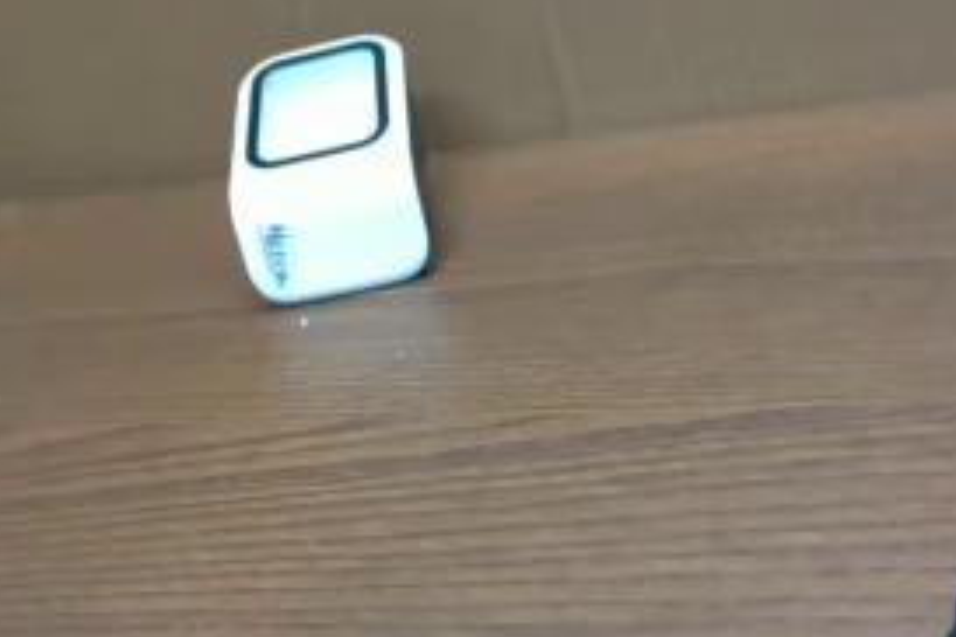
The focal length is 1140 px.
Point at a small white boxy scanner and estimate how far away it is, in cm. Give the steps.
Position in the image: (323, 190)
Edges: (230, 188), (419, 152)
Apparent span = sqrt((419 - 230)^2 + (188 - 152)^2) = 192 px
Physical span: about 9.2 cm
Distance from the camera = focal length * physical span / apparent span = 1140 * 9.2 / 192 = 54.6 cm
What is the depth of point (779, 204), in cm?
52.4
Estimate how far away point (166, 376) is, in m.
0.523
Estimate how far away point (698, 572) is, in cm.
33.8
